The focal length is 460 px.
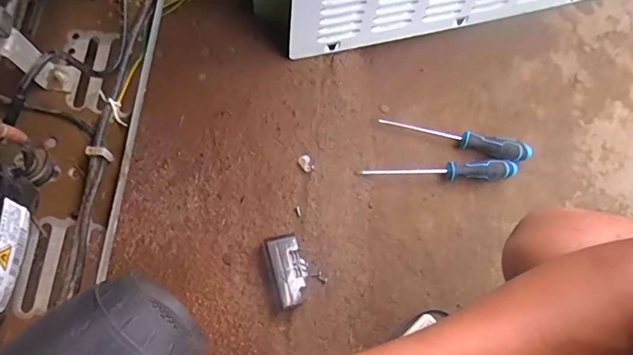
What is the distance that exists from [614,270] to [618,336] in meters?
0.04

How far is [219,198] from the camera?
68.4 centimetres

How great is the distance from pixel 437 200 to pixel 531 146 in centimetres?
18.1

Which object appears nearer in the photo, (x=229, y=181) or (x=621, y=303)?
(x=621, y=303)

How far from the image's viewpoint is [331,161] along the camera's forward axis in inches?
28.11

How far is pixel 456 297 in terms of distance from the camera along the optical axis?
696 millimetres

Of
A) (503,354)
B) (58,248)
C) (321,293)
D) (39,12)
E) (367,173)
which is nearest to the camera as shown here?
(503,354)

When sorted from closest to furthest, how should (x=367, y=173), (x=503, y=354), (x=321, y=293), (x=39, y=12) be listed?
1. (x=503, y=354)
2. (x=39, y=12)
3. (x=321, y=293)
4. (x=367, y=173)

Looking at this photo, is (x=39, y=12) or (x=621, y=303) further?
(x=39, y=12)

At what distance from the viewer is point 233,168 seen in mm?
697

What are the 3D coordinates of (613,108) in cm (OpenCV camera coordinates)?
(51.8, -12.0, 80.3)

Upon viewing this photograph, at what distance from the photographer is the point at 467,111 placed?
79.3 centimetres

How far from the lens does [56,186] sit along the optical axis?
0.37 metres

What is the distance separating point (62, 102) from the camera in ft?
1.28

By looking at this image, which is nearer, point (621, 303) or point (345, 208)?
point (621, 303)

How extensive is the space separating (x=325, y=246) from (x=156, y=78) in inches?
14.96

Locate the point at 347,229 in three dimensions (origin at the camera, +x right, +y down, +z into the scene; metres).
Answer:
(0.048, 0.080, 0.696)

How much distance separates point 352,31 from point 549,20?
0.38 metres

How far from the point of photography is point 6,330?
338 millimetres

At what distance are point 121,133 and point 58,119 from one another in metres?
0.05

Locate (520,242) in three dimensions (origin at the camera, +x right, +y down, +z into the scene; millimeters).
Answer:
(192, 62, 428)

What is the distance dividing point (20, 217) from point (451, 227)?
0.60 meters

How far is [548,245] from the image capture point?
0.41 metres
